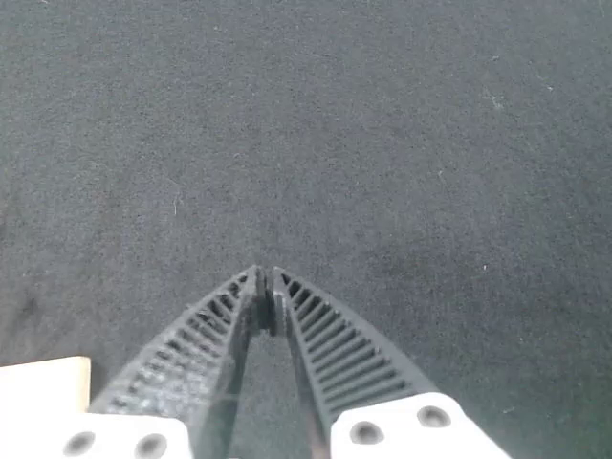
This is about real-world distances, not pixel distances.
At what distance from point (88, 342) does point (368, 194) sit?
0.138m

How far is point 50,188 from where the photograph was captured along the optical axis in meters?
0.215

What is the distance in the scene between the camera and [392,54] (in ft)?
0.754

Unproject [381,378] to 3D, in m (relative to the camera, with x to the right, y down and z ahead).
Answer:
(0.016, 0.032, 0.089)

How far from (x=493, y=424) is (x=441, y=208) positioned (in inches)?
3.45

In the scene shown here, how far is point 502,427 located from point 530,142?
0.412 ft

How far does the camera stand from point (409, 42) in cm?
23.2

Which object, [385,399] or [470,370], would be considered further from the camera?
[470,370]

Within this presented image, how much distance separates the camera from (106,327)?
0.613 feet

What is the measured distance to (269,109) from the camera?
8.75 inches

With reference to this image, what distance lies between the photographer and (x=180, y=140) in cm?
22.0

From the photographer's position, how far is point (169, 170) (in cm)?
21.3

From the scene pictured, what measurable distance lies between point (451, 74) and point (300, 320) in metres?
0.169

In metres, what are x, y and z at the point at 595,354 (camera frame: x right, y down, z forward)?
(0.114, 0.051, 0.167)

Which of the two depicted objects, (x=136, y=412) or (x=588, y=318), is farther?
(x=588, y=318)

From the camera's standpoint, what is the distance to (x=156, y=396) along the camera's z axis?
8.4cm

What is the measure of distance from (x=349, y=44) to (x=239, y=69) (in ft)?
0.199

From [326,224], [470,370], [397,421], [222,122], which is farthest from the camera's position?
[222,122]

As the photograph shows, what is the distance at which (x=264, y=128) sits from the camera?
0.218 meters

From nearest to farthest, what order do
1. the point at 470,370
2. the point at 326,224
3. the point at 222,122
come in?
the point at 470,370, the point at 326,224, the point at 222,122

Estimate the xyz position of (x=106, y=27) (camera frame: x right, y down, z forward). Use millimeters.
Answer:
(-113, -114, 255)

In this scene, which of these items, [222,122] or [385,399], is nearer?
[385,399]

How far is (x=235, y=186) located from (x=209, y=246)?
0.031m
